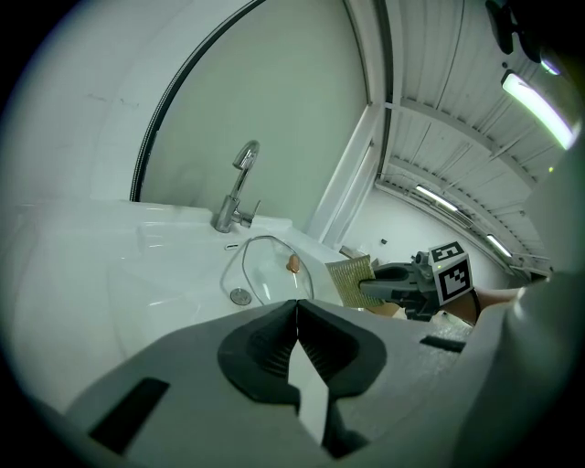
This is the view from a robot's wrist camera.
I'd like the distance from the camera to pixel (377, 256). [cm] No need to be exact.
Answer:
393 centimetres
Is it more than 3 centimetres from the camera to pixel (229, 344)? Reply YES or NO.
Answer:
YES
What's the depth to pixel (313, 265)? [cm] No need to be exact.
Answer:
59 centimetres
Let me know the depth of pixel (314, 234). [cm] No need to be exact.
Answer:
166 centimetres
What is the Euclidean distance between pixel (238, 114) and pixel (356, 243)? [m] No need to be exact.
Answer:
4.38 metres
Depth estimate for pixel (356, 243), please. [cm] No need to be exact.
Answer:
412 centimetres
